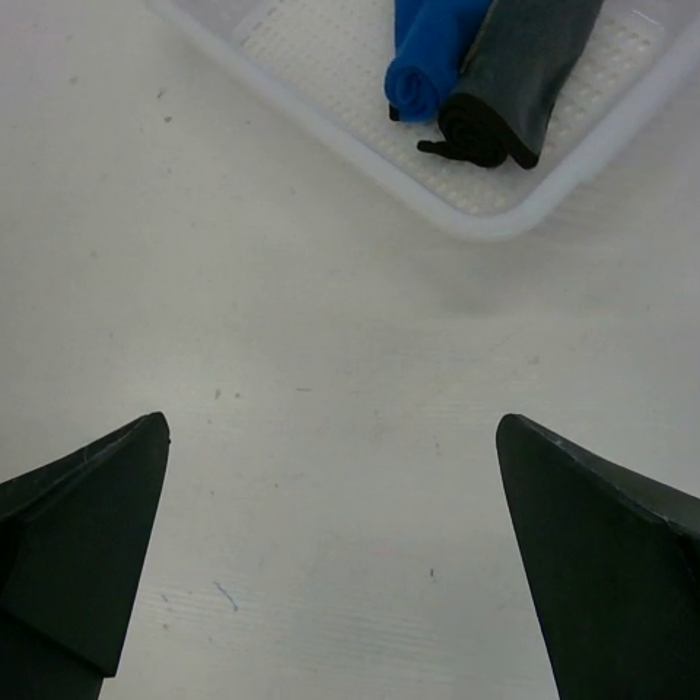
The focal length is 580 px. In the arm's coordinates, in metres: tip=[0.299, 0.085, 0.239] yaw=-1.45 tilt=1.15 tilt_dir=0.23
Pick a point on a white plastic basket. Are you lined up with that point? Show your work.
White plastic basket: pixel (317, 57)
Spot straight below the gripper: (422, 476)
Offset right in the picture: about -0.065 m
Offset up in the picture: about 0.314 m
Picture right, in the arm's axes = (cos(yaw), sin(yaw)) = (cos(-1.45), sin(-1.45)) = (0.121, -0.993)
Picture up, in the arm's axes = (-sin(yaw), cos(yaw)) = (0.993, 0.121)
Move = offset right * picture right + offset up * picture up = -0.065 * (0.121, -0.993) + 0.314 * (0.993, 0.121) = (0.304, 0.103) m
New position = tip + move = (0.299, 0.085) + (0.304, 0.103) = (0.603, 0.188) m
Length of the move = sqrt(0.304^2 + 0.103^2) = 0.321 m
Lined up (within 0.02 m)? 0.321 >= 0.02, so no
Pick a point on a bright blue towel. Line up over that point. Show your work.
Bright blue towel: pixel (433, 29)
Spot straight below the gripper: (422, 476)
Offset right in the picture: about 0.026 m
Offset up in the picture: about 0.272 m
Picture right, in the arm's axes = (cos(yaw), sin(yaw)) = (cos(-1.45), sin(-1.45)) = (0.121, -0.993)
Picture up, in the arm's axes = (-sin(yaw), cos(yaw)) = (0.993, 0.121)
Move = offset right * picture right + offset up * picture up = 0.026 * (0.121, -0.993) + 0.272 * (0.993, 0.121) = (0.273, 0.007) m
New position = tip + move = (0.299, 0.085) + (0.273, 0.007) = (0.572, 0.092) m
Length of the move = sqrt(0.273^2 + 0.007^2) = 0.273 m
Lined up before the move (within 0.02 m)? 0.273 >= 0.02, so no
